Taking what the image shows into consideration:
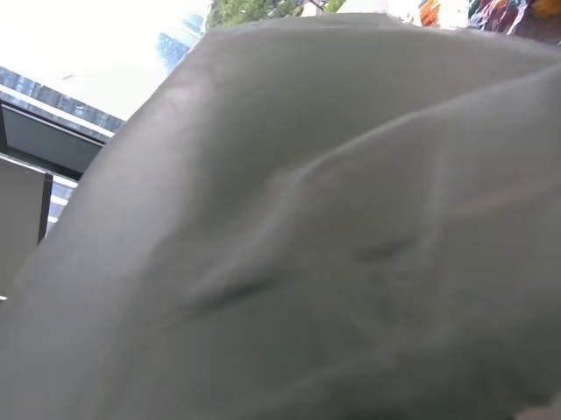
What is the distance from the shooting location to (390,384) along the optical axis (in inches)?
3.51

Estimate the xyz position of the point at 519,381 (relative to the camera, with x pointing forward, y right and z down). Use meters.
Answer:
(0.091, 0.066, 0.046)

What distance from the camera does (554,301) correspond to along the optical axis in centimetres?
8.4

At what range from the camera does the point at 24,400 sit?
0.250 ft

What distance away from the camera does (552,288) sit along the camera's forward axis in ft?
0.261

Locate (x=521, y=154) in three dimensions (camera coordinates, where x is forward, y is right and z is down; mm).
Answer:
(112, 81, -18)

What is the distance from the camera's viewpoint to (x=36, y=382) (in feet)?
0.252

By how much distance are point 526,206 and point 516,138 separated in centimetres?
3.0

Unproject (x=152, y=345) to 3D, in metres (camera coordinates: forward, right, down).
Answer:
(0.101, -0.036, 0.040)

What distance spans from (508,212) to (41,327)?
0.131m

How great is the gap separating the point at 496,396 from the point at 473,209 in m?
0.052

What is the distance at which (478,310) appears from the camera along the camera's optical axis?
0.306ft

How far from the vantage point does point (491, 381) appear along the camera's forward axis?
91 millimetres

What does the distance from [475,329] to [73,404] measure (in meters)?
0.102

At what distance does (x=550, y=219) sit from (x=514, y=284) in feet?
0.062

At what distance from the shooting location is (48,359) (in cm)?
8.0

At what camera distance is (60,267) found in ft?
0.308
